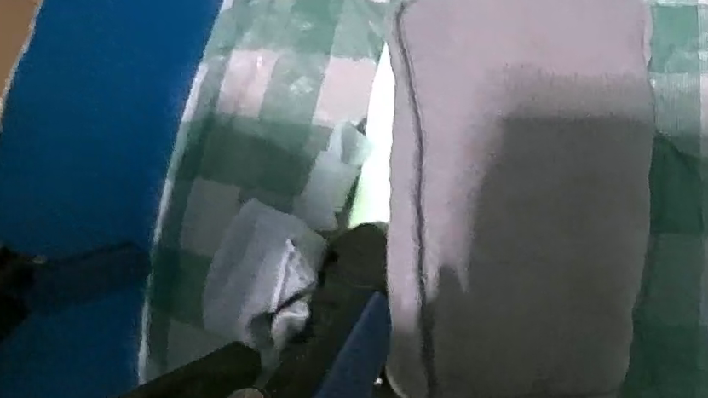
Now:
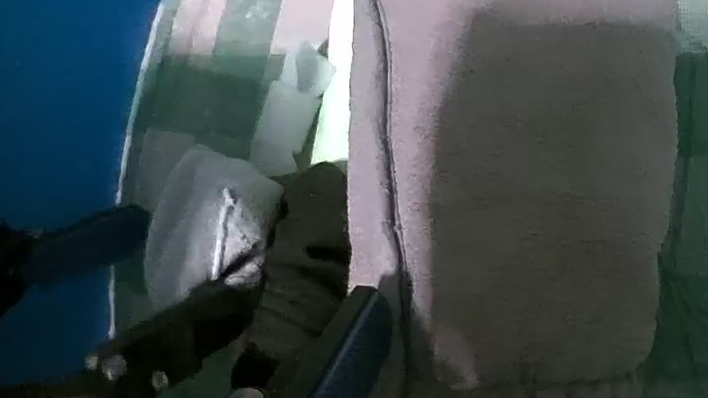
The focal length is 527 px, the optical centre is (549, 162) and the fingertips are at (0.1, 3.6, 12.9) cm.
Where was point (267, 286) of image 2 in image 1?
[314, 318]
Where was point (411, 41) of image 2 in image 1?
[443, 132]
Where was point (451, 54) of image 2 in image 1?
[476, 145]
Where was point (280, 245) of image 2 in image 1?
[330, 287]
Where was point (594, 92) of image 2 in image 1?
[589, 178]
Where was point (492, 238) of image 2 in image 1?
[506, 285]
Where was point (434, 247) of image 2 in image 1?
[458, 292]
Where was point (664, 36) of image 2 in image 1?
[643, 144]
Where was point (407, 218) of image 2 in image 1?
[435, 270]
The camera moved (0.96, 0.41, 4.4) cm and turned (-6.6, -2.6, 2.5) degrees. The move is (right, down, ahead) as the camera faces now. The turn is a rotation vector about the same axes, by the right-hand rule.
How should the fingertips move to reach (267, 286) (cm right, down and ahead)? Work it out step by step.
In image 1: (314, 318)
Lens distortion: too large to triangulate
Depth: about 13.6 cm
Right of the camera: about -8.3 cm
Down from the camera: about 3.7 cm
From the fingertips = (right, down, depth) - fingertips = (-8.3, 3.7, 13.6) - (0.1, 3.6, 12.9) = (-8.4, 0.1, 0.7) cm
Would the fingertips close on that exact spot? no
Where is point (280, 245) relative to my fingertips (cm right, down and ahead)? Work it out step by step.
In image 1: (330, 287)
Lens distortion: too large to triangulate
Depth: about 13.9 cm
Right of the camera: about -7.9 cm
Down from the camera: about 2.4 cm
From the fingertips = (right, down, depth) - fingertips = (-7.9, 2.4, 13.9) - (0.1, 3.6, 12.9) = (-8.0, -1.2, 1.0) cm
Would the fingertips close on that exact spot? no
